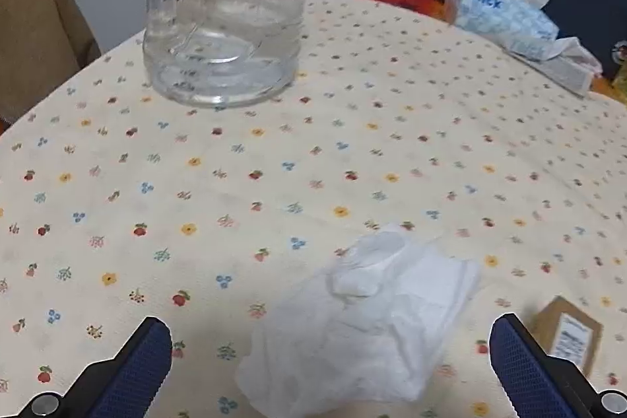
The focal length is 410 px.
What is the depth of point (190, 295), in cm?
17.1
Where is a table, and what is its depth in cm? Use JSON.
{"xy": [395, 153], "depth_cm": 26.7}
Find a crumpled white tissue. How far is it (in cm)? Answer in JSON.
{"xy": [361, 325], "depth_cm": 15.4}
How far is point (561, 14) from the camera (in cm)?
49.0
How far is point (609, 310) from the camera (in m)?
0.204
